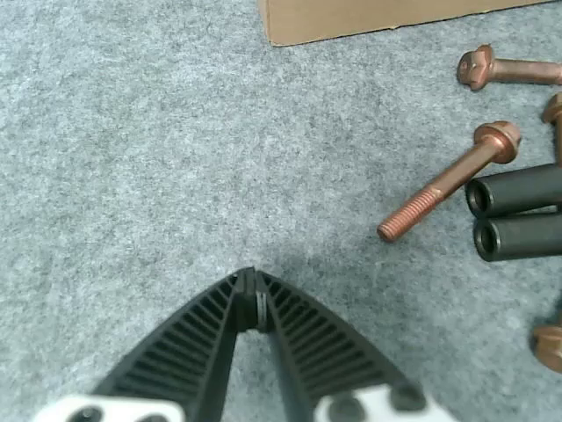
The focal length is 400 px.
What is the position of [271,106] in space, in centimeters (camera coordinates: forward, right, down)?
(19.6, -0.4, -5.1)

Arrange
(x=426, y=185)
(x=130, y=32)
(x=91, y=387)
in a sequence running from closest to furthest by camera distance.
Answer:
(x=91, y=387) → (x=426, y=185) → (x=130, y=32)

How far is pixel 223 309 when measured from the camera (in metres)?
0.11

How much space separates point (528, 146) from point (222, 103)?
0.481 feet

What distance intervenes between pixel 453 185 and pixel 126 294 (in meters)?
0.14

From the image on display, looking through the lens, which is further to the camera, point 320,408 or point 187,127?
point 187,127

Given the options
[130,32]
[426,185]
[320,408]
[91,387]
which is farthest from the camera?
[130,32]

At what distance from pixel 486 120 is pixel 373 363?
15.2 cm

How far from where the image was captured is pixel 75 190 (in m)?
0.18

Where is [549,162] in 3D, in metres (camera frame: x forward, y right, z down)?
(0.182, 0.124, -0.022)

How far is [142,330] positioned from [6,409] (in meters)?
0.06

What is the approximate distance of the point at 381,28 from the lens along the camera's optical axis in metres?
0.21

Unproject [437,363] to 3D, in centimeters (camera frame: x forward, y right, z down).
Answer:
(15.2, 6.0, 5.8)

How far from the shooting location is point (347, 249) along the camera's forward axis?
0.17 metres

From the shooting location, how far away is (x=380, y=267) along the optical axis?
0.17 metres

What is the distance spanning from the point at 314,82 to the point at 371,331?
0.12m

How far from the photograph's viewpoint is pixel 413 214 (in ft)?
0.54

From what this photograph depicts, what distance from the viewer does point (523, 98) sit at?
0.20 metres

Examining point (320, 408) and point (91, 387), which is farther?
point (91, 387)

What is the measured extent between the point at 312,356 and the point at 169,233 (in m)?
0.10

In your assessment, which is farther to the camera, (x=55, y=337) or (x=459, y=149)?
(x=459, y=149)

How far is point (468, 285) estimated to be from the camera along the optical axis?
16.2cm

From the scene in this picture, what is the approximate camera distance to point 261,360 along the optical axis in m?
0.15
